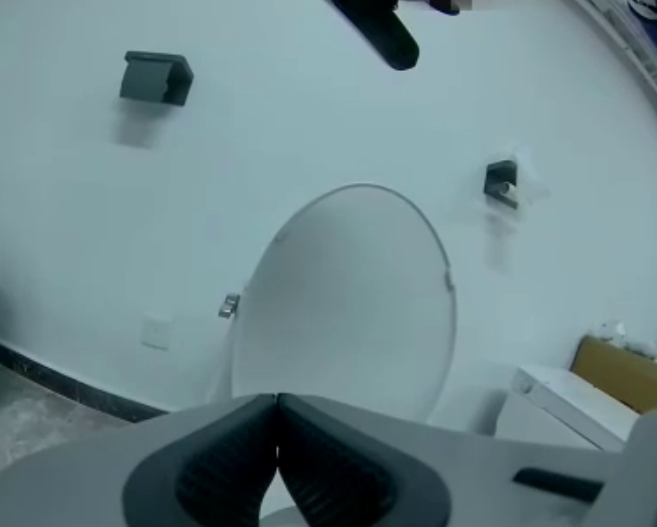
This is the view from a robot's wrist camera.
Prompt: Which has more distance from the camera: the spot at (134,274) or the spot at (462,182)?
Response: The spot at (462,182)

Prompt: How far off is the spot at (44,177) from whoever took this picture (mm)?
Response: About 565 mm

Prompt: How far back from the lens is the spot at (249,238) (mm)?
Response: About 749 mm

Prompt: is the camera less than 54 mm away from the spot at (206,411)
Response: Nope

Prompt: Depth estimate for the spot at (268,92), please. In mm, please.
Response: About 726 mm

Prompt: i need the depth for the spot at (307,53)
In mm, please.
Response: About 742 mm

